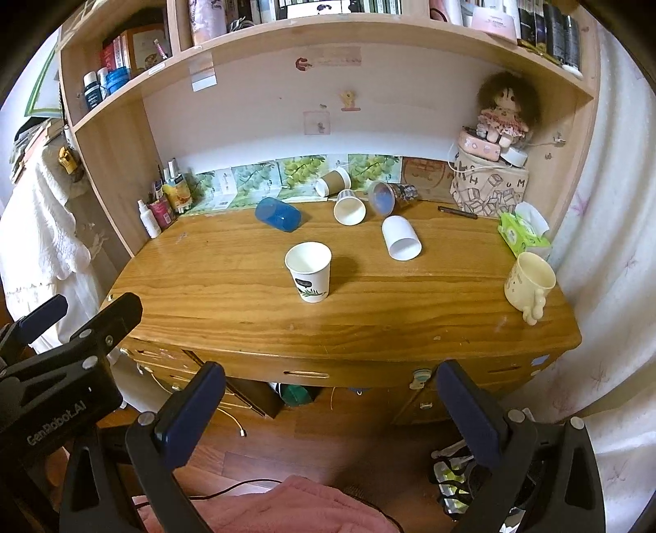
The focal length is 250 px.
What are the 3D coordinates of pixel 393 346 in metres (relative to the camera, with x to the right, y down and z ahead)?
(0.094, 0.087, 0.371)

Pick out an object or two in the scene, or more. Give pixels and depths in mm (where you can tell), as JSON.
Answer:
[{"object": "brown paper cup", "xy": [333, 181], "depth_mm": 641}, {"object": "white cup", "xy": [401, 238], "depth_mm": 455}, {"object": "striped paper cup", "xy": [349, 207], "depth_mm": 560}, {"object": "cream mug", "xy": [529, 285], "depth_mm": 336}, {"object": "clear cup", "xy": [388, 196]}, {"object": "printed paper cup", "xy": [310, 270]}]

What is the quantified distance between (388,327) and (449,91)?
24.55 inches

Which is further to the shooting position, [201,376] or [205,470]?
[205,470]

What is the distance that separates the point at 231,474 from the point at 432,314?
102.0cm

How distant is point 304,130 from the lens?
0.593 metres

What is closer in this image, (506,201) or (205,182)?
(506,201)

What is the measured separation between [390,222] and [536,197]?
42.3 cm

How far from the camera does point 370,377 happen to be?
0.424m

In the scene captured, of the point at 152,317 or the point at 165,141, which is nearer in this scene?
the point at 152,317

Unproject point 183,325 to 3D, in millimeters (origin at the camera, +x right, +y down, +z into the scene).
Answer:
(-285, 69, 419)

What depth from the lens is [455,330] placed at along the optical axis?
379mm

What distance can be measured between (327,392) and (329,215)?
2.476 ft

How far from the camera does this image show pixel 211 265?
52.5 cm

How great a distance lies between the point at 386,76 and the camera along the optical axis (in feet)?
1.495

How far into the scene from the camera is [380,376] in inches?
16.35

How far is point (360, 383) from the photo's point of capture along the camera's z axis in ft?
1.487

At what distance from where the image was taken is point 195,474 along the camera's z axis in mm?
769
